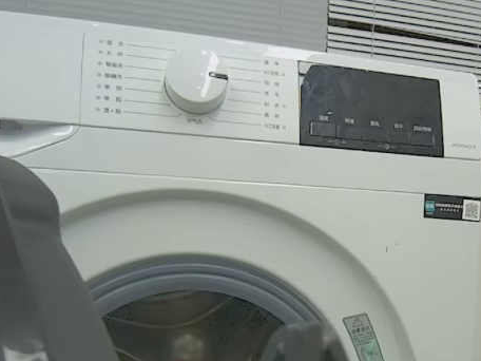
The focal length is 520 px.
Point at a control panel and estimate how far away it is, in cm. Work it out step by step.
Pixel: (371, 107)
Edges: (368, 151), (375, 70)
Apparent span = sqrt((375 - 368)**2 + (151 - 70)**2) = 81 px
Real span ~ 8.1 cm
Depth = focal length * real span / apparent span = 520 * 8.1 / 81 = 52.0 cm
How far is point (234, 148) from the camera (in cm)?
45.7
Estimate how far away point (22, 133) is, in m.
0.42
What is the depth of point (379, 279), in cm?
49.0
